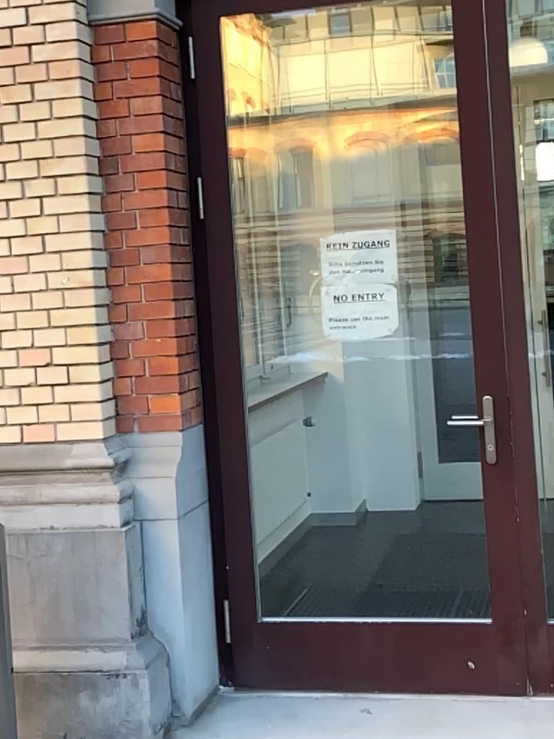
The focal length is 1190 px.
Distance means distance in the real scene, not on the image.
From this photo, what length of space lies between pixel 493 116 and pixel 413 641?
1978 millimetres

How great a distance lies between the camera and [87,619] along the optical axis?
4.38 metres

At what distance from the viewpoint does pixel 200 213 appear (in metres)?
4.56

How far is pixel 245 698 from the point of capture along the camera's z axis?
4.62m

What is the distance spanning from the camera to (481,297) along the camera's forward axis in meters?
4.38

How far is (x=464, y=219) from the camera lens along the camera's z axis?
4402 mm

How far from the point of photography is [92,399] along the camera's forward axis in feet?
14.5

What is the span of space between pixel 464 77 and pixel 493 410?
1234 millimetres

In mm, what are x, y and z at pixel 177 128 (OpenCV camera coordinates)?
(-383, -926, 4540)

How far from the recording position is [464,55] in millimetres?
4318

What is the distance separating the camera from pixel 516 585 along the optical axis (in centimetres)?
445

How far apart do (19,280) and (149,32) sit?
1062mm

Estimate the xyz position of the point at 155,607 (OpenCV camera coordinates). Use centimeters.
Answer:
(-44, 85, 441)

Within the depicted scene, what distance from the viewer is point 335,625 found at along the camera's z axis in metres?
4.66

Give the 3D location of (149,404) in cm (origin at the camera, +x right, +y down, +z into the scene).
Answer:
(-47, 13, 447)

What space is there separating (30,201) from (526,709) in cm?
255
